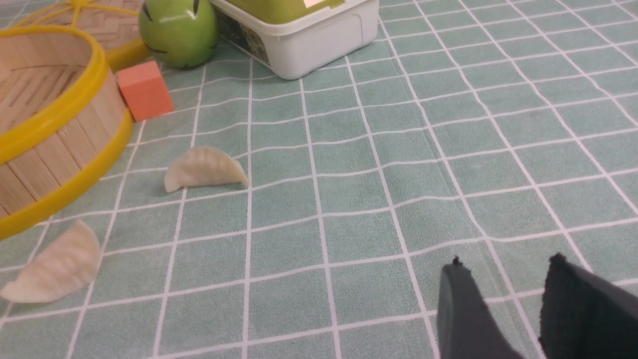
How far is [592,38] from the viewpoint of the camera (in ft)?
1.415

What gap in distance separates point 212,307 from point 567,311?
0.670ft

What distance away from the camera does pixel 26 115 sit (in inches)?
15.20

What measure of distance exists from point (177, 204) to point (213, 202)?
0.026m

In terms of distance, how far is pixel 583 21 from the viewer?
0.459 metres

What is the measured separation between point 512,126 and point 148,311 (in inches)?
11.24

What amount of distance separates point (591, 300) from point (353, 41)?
1.308 ft

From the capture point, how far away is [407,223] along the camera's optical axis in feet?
0.945

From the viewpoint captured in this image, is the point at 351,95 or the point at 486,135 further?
the point at 351,95

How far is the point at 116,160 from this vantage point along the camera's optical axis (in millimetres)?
371

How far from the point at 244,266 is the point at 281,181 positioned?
7.6 cm

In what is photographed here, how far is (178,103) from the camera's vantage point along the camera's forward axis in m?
0.426

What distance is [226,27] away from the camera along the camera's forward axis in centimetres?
47.0

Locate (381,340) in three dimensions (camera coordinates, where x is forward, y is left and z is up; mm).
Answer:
(232, -27, -78)

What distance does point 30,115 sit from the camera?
15.17 inches

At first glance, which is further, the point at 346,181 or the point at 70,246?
the point at 346,181

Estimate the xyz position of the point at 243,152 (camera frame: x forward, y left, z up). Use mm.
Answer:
(360, 67, 28)

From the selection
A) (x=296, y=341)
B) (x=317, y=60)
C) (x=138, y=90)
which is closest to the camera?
(x=296, y=341)

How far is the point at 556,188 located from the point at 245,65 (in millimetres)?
316

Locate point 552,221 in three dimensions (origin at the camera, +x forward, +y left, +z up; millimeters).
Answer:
(276, -136, -20)

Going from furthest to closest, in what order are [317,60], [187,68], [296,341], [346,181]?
[187,68]
[317,60]
[346,181]
[296,341]

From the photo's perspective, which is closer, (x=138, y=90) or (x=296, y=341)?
(x=296, y=341)

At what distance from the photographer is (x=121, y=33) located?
49.8 centimetres
